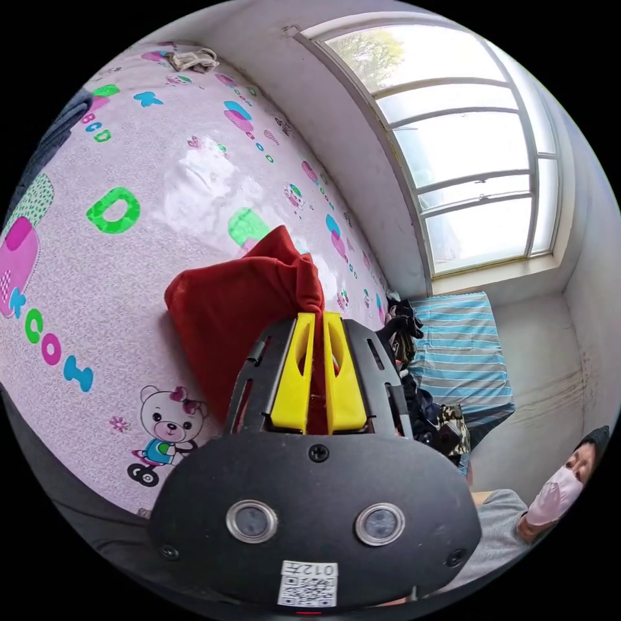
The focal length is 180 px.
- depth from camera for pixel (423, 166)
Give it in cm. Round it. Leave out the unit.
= 94
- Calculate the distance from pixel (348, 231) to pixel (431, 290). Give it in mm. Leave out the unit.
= 1216
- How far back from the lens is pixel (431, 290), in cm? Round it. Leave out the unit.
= 166
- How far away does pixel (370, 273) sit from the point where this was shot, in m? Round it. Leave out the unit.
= 1.25
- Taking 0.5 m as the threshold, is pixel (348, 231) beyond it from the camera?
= Yes.
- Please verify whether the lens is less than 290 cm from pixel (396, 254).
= Yes.
